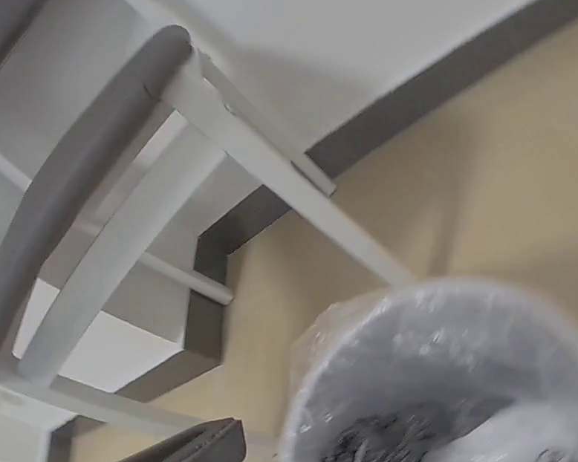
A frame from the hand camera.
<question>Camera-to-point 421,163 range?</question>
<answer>26.1 inches.</answer>
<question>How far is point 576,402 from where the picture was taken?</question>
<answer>6.2 inches.</answer>
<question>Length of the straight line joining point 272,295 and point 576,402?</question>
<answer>25.2 inches.</answer>
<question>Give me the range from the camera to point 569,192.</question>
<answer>16.7 inches.</answer>
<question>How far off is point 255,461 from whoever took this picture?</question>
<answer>23.3 inches.</answer>
